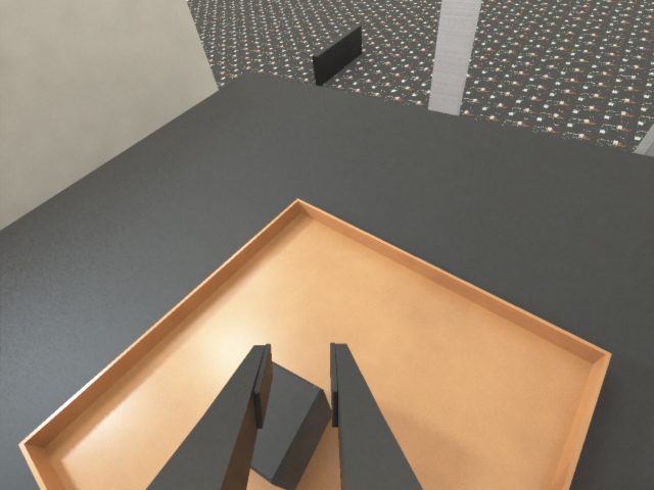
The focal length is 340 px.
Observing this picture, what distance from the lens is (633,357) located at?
0.706 feet

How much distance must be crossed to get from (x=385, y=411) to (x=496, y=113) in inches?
86.74

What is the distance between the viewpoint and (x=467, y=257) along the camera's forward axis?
0.28 m

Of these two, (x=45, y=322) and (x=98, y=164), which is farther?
(x=98, y=164)

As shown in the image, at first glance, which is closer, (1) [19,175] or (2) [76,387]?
(2) [76,387]

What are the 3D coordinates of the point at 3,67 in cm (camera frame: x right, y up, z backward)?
(-38.7, 21.2, -40.3)

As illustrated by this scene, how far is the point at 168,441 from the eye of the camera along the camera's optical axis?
21.1 cm

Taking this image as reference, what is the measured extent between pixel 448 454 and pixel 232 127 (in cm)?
42.9

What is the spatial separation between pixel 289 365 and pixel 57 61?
19.92 inches

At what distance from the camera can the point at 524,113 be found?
195.5 cm

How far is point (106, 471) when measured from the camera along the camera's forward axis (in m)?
0.20

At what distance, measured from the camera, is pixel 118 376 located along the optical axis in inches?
9.41

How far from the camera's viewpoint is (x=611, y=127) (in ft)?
5.87

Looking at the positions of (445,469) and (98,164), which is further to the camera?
(98,164)

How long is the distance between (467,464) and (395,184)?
243mm

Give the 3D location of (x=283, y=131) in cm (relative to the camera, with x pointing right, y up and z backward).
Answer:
(-5.6, 14.6, -43.2)

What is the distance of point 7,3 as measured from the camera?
1.267 feet
